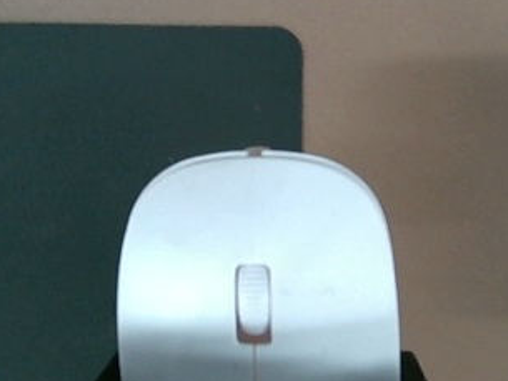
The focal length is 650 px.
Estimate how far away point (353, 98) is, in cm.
25.6
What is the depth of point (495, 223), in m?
0.270
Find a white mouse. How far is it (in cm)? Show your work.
Position in the image: (258, 300)
Endpoints: (120, 349), (398, 349)
Span in the image = 398 - 120 = 278 px
True span ≈ 5.6 cm
Depth = focal length · true span / span in the image = 650 · 5.6 / 278 = 13.1 cm
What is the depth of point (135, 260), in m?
0.128
